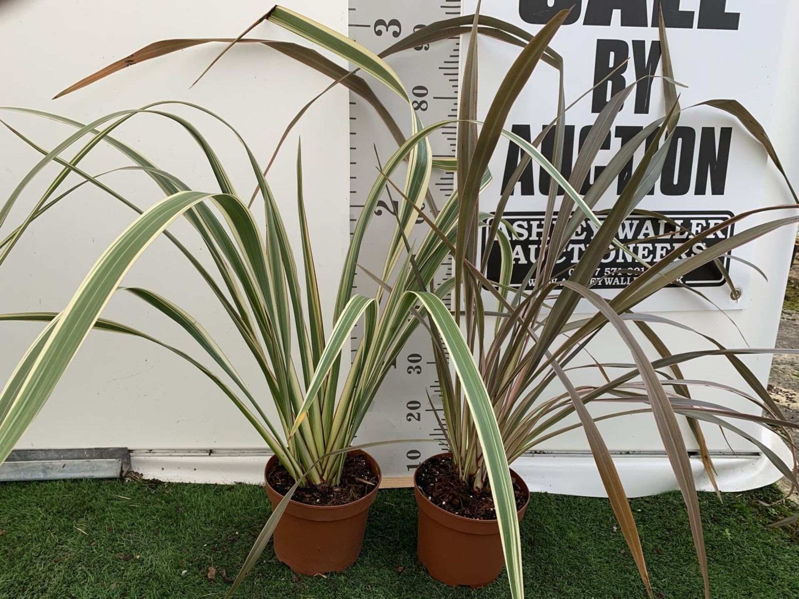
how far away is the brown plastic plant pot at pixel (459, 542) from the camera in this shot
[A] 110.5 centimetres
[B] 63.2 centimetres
[A] 110.5 centimetres
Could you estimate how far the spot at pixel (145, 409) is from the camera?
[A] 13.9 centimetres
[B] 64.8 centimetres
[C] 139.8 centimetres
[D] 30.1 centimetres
[C] 139.8 centimetres
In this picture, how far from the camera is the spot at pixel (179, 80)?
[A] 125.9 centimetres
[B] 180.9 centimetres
[A] 125.9 centimetres
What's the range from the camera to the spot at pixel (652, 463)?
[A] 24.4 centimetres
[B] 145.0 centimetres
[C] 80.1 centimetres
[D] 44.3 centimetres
[B] 145.0 centimetres
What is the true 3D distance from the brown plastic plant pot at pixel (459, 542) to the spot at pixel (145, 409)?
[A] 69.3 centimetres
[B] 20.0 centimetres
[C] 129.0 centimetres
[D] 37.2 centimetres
[A] 69.3 centimetres
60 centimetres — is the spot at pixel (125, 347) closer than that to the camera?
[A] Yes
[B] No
[B] No
